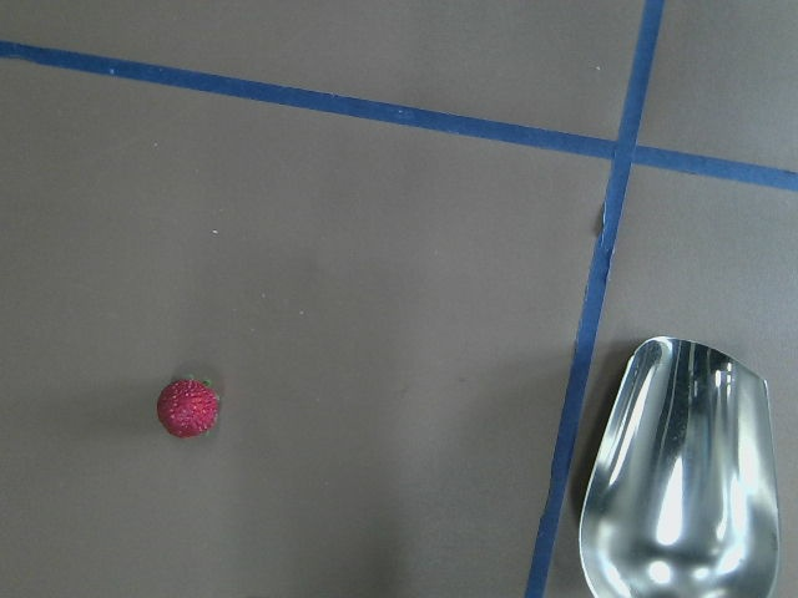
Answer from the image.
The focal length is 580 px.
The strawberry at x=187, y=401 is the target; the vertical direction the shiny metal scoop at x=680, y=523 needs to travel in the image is up.
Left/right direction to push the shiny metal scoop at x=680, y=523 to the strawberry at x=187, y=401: left.
